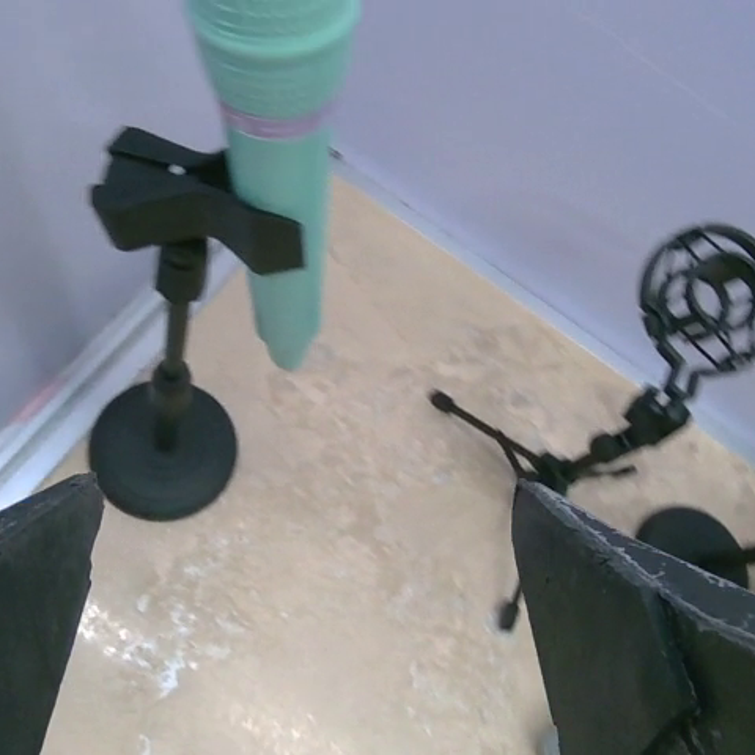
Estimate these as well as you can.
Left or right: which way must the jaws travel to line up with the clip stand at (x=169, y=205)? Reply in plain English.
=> left
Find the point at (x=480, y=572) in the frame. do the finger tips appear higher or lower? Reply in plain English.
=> In the frame, the finger tips appear higher than the point at (x=480, y=572).
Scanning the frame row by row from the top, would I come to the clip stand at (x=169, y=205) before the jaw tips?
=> Yes.
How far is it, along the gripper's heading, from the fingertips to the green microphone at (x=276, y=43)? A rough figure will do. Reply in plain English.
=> Approximately 93 mm.
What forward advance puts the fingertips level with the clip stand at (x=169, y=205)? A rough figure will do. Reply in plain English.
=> I'd say 121 mm.
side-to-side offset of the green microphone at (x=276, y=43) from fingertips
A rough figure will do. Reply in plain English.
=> It comes to 9 mm to the left.
